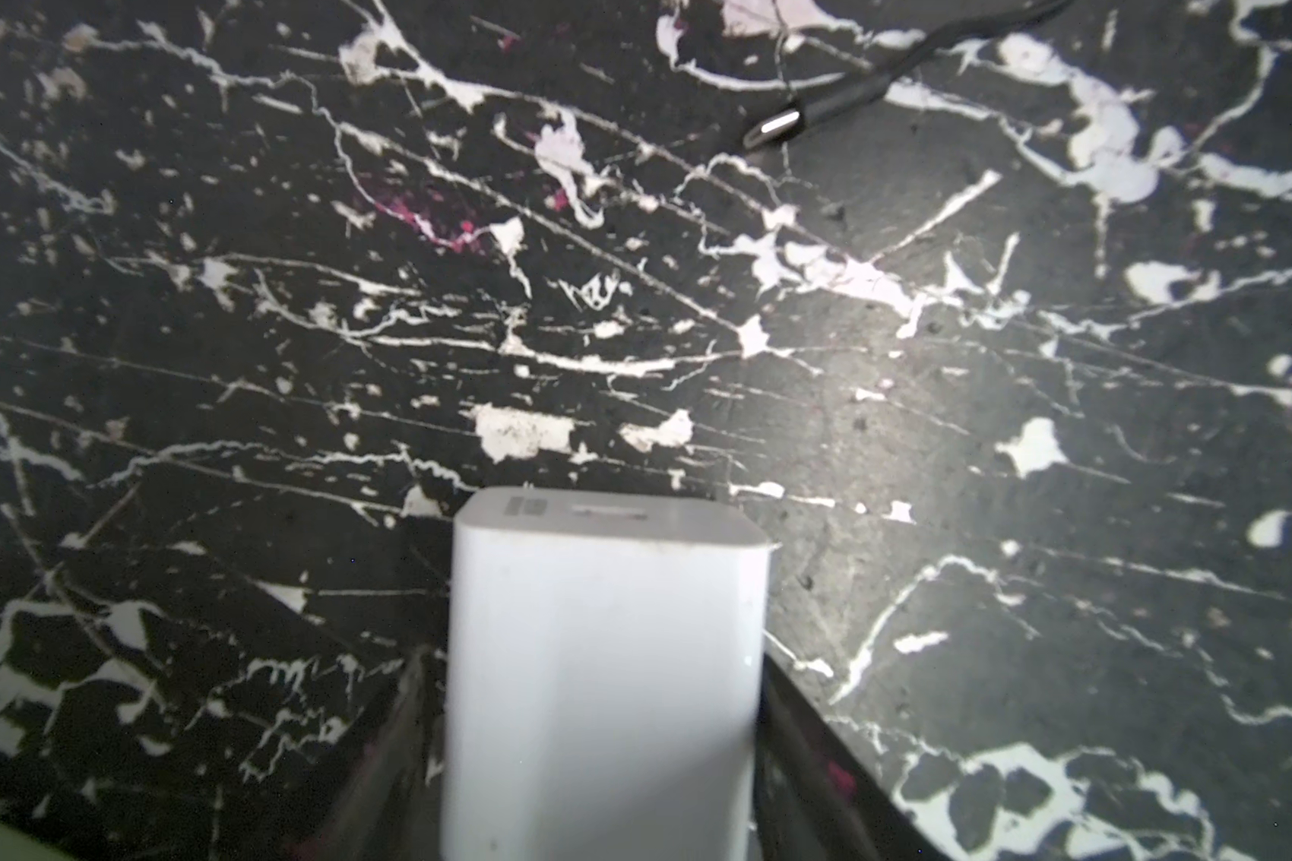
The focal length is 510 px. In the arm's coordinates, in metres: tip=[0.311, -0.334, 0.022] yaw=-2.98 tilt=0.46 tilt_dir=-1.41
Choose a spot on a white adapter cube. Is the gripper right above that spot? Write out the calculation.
White adapter cube: pixel (604, 590)
Where the gripper would land: (593, 682)
Offset right in the picture ~ 0.002 m
Offset up in the picture ~ 0.024 m
Picture right, in the arm's axes = (cos(yaw), sin(yaw)) = (cos(-2.98), sin(-2.98)) = (-0.987, -0.161)
Picture up, in the arm's axes = (-sin(yaw), cos(yaw)) = (0.161, -0.987)
Move = offset right * picture right + offset up * picture up = 0.002 * (-0.987, -0.161) + 0.024 * (0.161, -0.987) = (0.002, -0.024) m
New position = tip + move = (0.311, -0.334) + (0.002, -0.024) = (0.313, -0.358) m
Length of the move = sqrt(0.002**2 + (-0.024)**2) = 0.024 m
Lined up (within 0.02 m)? 0.024 >= 0.02, so no
